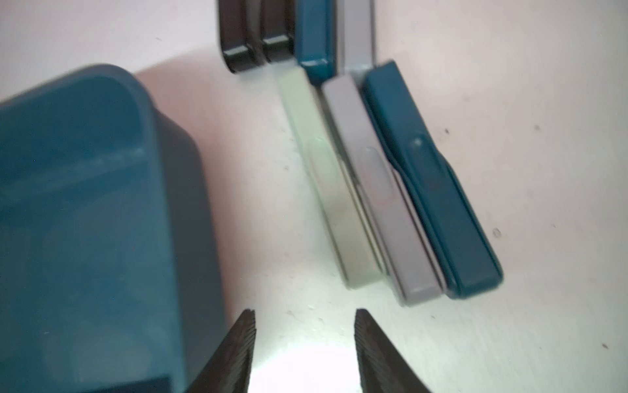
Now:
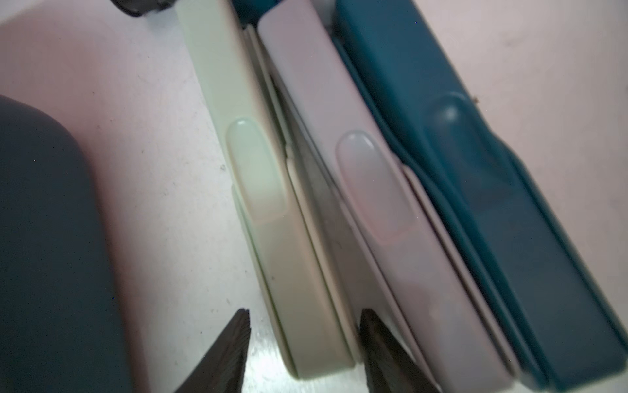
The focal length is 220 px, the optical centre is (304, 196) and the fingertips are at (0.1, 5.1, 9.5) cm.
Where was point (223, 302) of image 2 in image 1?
[282, 255]
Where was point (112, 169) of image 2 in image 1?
[211, 167]
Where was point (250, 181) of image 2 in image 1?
[320, 171]
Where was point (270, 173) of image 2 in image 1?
[331, 167]
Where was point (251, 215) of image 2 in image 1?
[321, 189]
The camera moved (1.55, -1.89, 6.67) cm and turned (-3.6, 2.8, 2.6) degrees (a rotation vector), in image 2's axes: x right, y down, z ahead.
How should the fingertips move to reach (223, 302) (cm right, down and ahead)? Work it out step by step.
Same point in image 1: (282, 255)
Lens distortion: small
Corrected for the turn = (282, 255) rotated by (3.6, -2.8, -2.6) degrees = (274, 242)
Parallax in y = 242 - 302 = -60 px
Pixels from centre = 242 - 196 = 46 px
Depth = (focal length * move down - pixels from centre * move ahead) / parallax = (220 * (-1.89) - 46 * 6.67) / (-60) = (-415.8 - 306.82) / (-60) = -722.62 / (-60) = 12.0 cm
Right of the camera: about -4.5 cm
Down from the camera: about 5.4 cm
Offset = (right, down, depth) - fingertips = (-4.5, 5.4, 12.0) - (0.1, 5.1, 9.5) = (-4.6, 0.3, 2.5) cm
Would the fingertips close on that exact spot? no
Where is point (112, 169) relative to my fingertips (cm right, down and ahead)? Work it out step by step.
Same point in image 1: (211, 167)
Lens distortion: small
Corrected for the turn = (211, 167) rotated by (3.6, -2.8, -2.6) degrees = (195, 157)
Parallax in x = 195 - 112 = 83 px
Pixels from centre = 195 - 304 = -109 px
Depth = (focal length * move right - pixels from centre * move ahead) / parallax = (220 * 1.55 - (-109) * 6.67) / 83 = (341 - (-727.03)) / 83 = 1068.03 / 83 = 12.9 cm
Right of the camera = (x - centre x) * depth / focal length = (112 - 304) * 12.9 / 220 = -11.3 cm
Down from the camera = (y - centre y) * depth / focal length = (169 - 196) * 12.9 / 220 = -1.6 cm
Offset = (right, down, depth) - fingertips = (-11.3, -1.6, 12.9) - (0.1, 5.1, 9.5) = (-11.4, -6.7, 3.4) cm
Would the fingertips close on that exact spot? no
